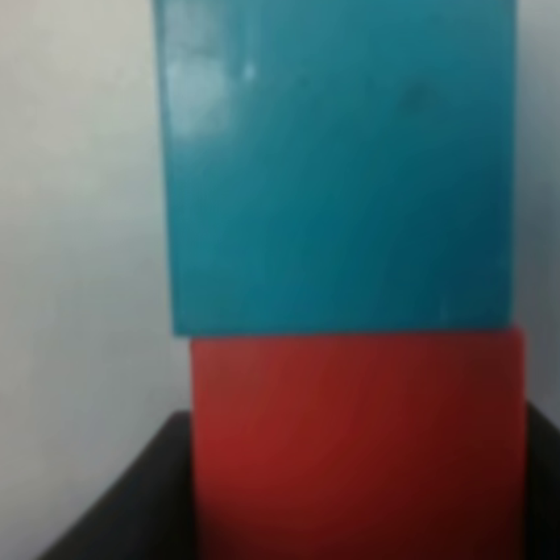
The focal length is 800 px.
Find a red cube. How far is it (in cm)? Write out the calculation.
Pixel: (355, 442)
Endpoints: (193, 444), (525, 444)
Size in pixels = 525 - 193 = 332 px
Physical size ≈ 4.3 cm
Depth = focal length × physical size / size in pixels = 800 × 4.3 / 332 = 10.4 cm
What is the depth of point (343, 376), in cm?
10.1
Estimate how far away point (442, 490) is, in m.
0.104
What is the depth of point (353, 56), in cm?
9.3
